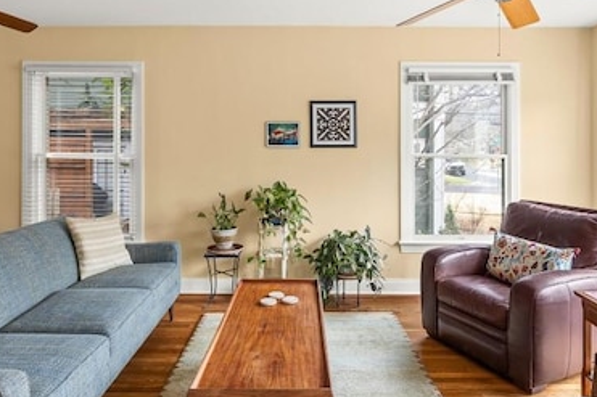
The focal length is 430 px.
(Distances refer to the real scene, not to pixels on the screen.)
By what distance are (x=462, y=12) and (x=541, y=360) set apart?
2738 mm

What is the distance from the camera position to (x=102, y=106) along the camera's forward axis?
4.10 meters

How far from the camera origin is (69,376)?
185cm

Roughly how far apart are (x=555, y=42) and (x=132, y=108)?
13.6 ft

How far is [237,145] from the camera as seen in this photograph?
4137 mm

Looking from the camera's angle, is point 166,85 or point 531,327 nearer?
point 531,327

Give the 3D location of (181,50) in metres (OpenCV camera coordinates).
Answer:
(-1.14, -1.44, 4.02)

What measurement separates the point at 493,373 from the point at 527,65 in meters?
2.87

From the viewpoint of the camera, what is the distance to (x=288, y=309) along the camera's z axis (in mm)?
2702

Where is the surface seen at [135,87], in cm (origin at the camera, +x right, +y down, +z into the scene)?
(-157, -108, 404)

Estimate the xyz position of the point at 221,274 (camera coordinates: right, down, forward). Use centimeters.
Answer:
(-74, 70, 423)

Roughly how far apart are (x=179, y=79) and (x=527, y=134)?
3.41m

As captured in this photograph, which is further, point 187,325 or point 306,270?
point 306,270

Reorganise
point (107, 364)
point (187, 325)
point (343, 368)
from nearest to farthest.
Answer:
point (107, 364) → point (343, 368) → point (187, 325)

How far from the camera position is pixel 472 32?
405cm

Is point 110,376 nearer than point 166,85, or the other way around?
point 110,376

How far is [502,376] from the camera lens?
9.04ft

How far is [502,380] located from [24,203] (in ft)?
13.9

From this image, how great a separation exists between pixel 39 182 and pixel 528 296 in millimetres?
4195

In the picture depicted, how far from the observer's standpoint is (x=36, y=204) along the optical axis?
416cm

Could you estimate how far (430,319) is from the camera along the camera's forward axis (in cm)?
325

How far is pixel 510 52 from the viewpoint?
4085 millimetres

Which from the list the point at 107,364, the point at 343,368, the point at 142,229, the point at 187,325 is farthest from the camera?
the point at 142,229
